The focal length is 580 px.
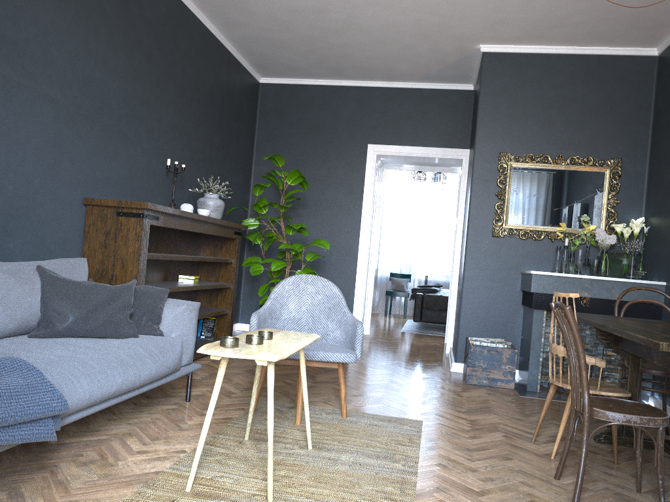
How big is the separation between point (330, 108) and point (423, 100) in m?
1.08

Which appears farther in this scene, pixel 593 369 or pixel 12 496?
pixel 593 369

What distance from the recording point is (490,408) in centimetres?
394

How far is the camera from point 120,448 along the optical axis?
256cm

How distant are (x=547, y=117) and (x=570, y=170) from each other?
1.72ft

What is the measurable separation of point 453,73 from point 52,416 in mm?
5313

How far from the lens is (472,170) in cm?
536

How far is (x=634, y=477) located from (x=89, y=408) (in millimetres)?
2504

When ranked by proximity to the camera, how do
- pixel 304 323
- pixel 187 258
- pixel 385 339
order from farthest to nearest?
pixel 385 339 > pixel 187 258 > pixel 304 323

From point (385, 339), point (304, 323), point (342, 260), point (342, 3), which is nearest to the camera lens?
point (304, 323)

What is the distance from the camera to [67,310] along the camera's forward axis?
2.76 meters

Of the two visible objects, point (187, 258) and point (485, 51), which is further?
point (485, 51)

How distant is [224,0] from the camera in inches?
191

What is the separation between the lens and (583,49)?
5.16 m

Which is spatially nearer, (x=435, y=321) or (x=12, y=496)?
(x=12, y=496)

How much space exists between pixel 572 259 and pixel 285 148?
3.44 meters

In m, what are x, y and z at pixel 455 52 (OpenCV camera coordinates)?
(1.15, -1.99, 5.54)

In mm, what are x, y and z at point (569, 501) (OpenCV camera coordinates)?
(971, 998, 2403)

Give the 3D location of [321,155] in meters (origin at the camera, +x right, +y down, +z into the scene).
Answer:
(-0.16, -1.21, 6.74)

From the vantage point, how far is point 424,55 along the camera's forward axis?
18.7 feet

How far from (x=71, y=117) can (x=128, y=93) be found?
690 mm

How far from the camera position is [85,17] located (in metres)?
3.59

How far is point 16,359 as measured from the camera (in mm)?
2095
